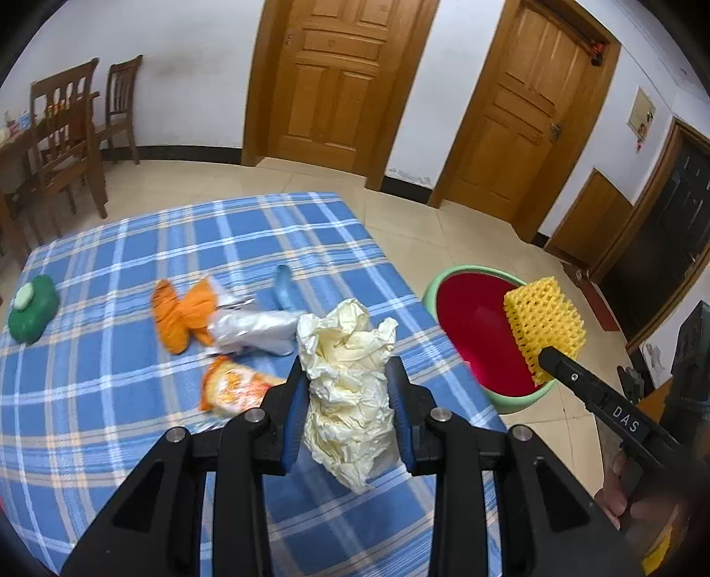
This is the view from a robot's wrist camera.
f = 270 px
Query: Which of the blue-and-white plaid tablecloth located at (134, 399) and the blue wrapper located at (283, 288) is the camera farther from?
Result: The blue wrapper
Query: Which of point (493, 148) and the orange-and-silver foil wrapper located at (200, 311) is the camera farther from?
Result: Point (493, 148)
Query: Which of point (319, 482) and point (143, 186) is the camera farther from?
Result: Point (143, 186)
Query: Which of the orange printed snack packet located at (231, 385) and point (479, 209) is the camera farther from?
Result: Point (479, 209)
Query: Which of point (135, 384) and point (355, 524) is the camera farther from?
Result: Point (135, 384)
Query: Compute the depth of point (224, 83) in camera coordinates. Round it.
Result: Approx. 121 centimetres
